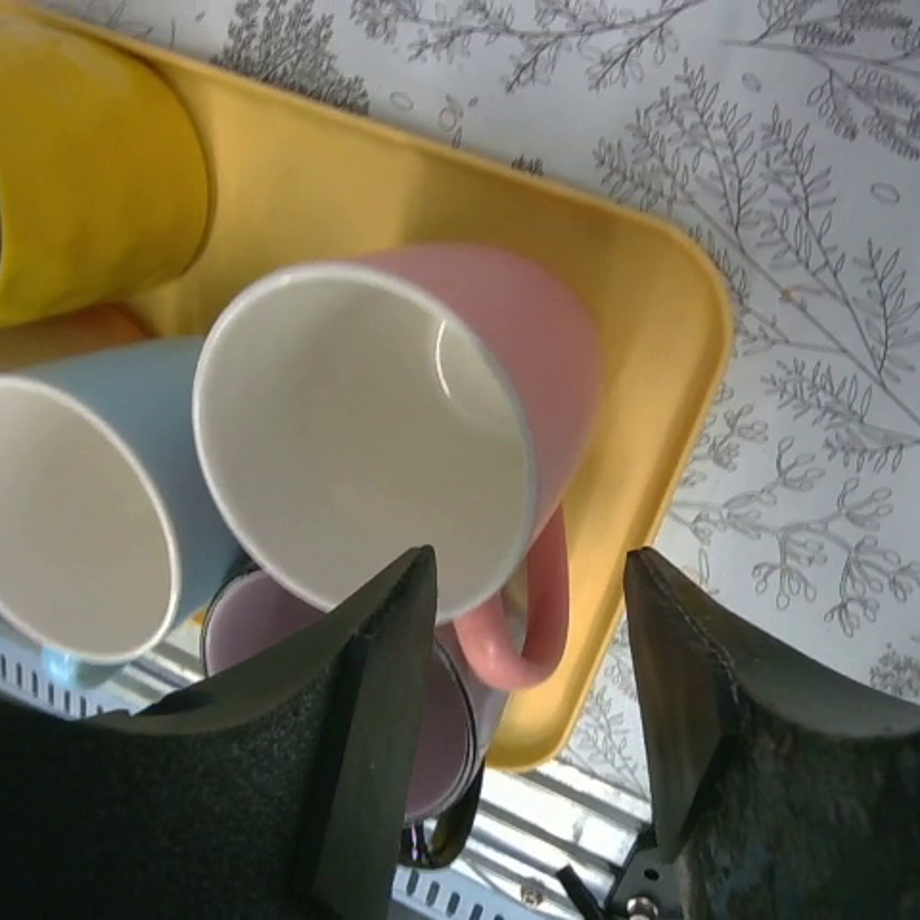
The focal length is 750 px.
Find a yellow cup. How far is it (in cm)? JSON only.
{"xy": [60, 167], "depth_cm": 20.2}
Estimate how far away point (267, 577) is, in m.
0.206
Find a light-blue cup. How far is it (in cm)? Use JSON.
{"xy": [73, 499], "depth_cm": 22.9}
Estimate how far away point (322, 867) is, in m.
0.071
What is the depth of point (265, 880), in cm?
6.3
